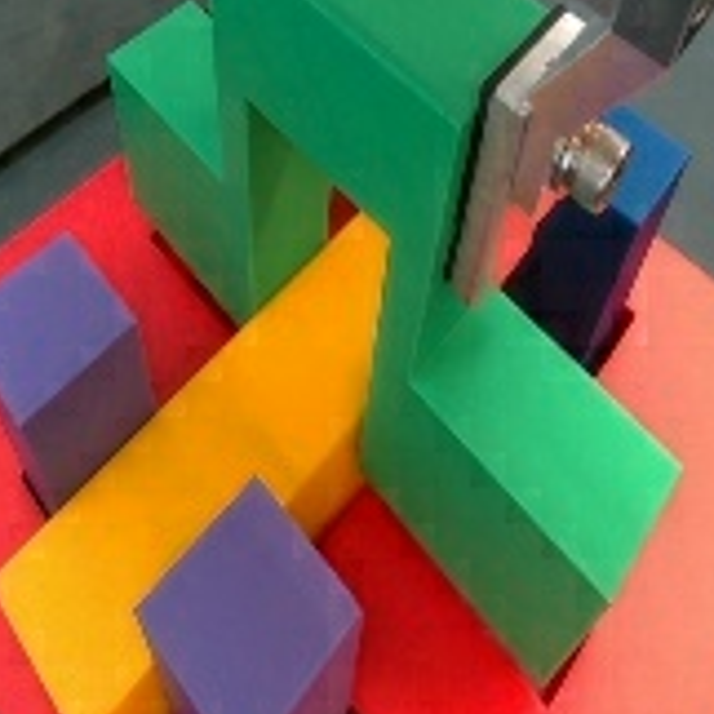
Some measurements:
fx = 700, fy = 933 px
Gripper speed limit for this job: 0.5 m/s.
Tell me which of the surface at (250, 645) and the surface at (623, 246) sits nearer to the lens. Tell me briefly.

Closer: the surface at (250, 645)

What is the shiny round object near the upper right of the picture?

It is a metal screw or bolt head on the gripper.

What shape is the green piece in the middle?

An arch with a step on each side

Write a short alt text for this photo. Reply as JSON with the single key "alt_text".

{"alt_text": "Close view of colorful blocks assembled on a red base, with a metal gripper part touching the green piece."}

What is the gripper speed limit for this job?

0.5 m/s

